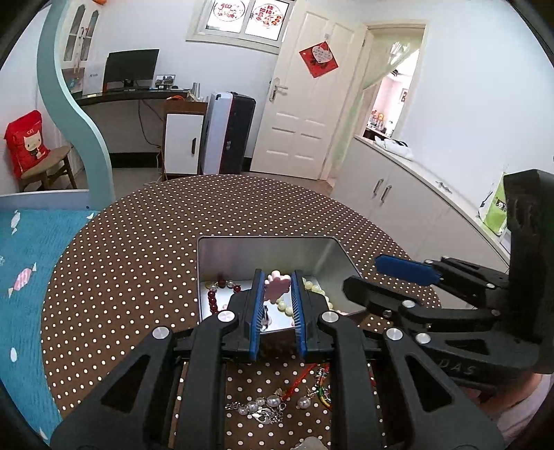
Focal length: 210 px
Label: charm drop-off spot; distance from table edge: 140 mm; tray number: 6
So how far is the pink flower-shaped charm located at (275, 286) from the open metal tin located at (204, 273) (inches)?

4.3 in

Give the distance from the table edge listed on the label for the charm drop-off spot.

The listed distance from the table edge is 140 mm.

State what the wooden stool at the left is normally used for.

Sitting on.

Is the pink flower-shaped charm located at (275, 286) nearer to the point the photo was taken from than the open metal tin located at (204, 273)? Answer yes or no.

Yes

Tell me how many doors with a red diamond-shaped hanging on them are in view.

There is one door with a red diamond-shaped hanging on it.

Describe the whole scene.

A black gripper holds a small pink charm over an open grey container on a table with a brown polka-dot cover. Beads and bracelets lie in and in front of the container. Behind the table is a room with pale walls, a white door, a wooden stool and a desk with a black monitor.

